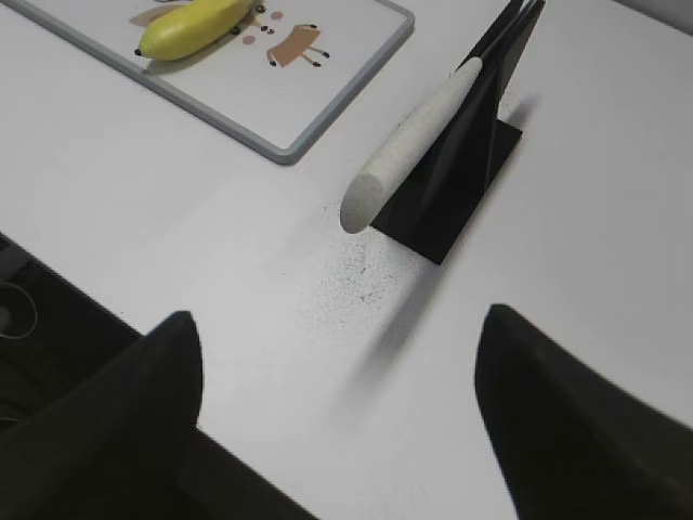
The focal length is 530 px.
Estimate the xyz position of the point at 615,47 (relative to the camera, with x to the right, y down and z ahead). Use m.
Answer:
(0.262, -0.189, 0.526)

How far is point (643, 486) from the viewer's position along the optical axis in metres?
0.07

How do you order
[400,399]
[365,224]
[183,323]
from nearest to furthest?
[183,323]
[365,224]
[400,399]

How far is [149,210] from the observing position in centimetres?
39.8

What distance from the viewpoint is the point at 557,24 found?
0.54m

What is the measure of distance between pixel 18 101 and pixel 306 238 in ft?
0.88

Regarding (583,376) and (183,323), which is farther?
(183,323)

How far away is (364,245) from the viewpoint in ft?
1.30

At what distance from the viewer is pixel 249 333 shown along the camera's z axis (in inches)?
14.03

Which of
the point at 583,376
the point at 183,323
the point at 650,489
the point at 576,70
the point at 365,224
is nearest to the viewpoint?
the point at 650,489

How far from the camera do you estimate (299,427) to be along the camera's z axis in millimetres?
329

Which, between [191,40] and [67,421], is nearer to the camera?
[67,421]

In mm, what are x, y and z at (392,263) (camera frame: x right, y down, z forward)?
(32, 17, 391)

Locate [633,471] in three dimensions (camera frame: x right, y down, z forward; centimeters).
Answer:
(3.6, 2.9, 6.8)

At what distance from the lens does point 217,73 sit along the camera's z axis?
0.47m

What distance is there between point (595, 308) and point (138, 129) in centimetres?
37.8

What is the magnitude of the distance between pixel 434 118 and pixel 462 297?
155 mm

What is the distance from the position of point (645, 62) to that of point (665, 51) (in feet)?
0.10

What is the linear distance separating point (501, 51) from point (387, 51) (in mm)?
184

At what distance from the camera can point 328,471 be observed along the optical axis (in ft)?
1.04

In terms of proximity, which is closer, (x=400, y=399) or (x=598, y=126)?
(x=400, y=399)

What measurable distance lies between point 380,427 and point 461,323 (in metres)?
0.09

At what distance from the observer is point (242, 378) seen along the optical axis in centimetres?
34.1
